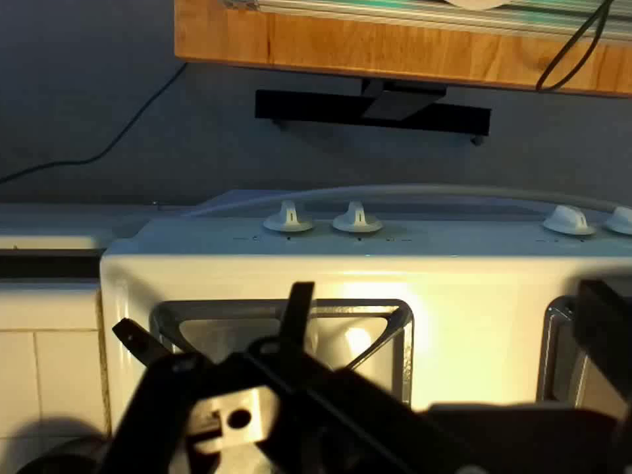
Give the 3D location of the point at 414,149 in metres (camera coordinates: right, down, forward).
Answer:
(0.295, -0.261, 1.423)

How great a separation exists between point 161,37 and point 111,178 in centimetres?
41.4

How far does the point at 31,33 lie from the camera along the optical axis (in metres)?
1.353

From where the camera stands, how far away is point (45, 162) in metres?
1.411

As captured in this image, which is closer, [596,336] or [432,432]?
[432,432]

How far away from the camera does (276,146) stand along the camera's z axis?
4.679 ft

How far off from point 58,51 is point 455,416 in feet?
5.056

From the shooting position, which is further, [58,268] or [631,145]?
[631,145]

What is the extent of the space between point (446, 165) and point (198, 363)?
140.7cm

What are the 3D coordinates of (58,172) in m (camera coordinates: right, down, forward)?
(-0.717, -0.180, 1.421)

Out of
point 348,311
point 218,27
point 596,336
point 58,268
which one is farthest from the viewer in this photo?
point 218,27

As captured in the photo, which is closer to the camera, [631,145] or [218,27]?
[218,27]

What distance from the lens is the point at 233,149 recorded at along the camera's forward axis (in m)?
1.424

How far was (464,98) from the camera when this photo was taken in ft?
4.613

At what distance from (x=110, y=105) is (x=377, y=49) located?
1005mm

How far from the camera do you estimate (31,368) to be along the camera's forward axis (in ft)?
1.619

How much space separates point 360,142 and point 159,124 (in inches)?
22.49

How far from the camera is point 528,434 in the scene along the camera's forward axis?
0.086 m

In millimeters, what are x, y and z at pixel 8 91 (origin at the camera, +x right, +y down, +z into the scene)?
(-820, -390, 1377)

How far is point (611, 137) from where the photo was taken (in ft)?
4.647

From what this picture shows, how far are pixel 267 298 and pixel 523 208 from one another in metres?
0.384

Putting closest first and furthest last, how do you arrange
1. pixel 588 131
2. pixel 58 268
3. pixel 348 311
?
pixel 348 311, pixel 58 268, pixel 588 131

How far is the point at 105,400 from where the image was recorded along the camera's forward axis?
0.505m
